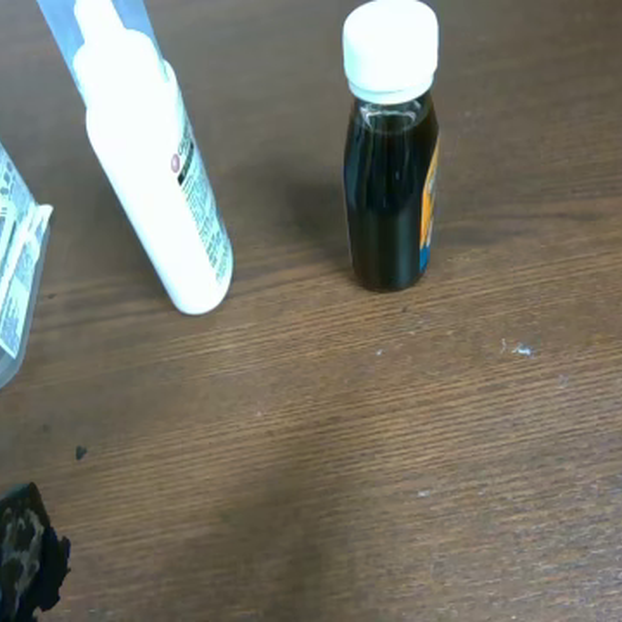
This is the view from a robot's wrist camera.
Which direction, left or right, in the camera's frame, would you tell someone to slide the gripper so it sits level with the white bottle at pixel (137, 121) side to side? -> Left
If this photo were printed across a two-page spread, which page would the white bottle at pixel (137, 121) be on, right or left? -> Left
